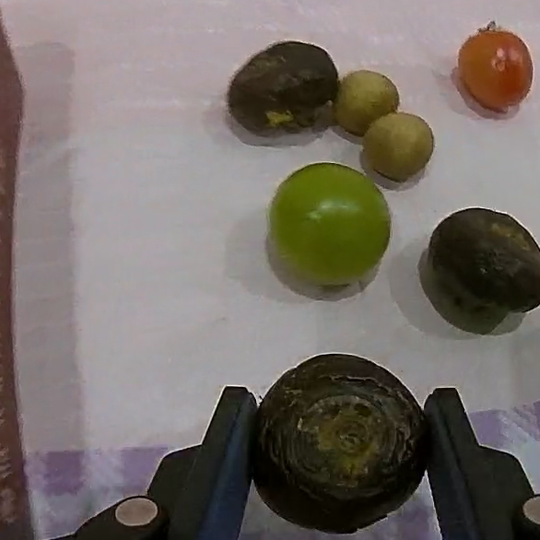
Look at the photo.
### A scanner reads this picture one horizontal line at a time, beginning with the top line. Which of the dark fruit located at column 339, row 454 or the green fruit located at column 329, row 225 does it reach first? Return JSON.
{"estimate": "the green fruit"}

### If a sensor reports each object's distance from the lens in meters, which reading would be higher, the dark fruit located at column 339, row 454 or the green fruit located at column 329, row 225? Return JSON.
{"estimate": "the green fruit"}

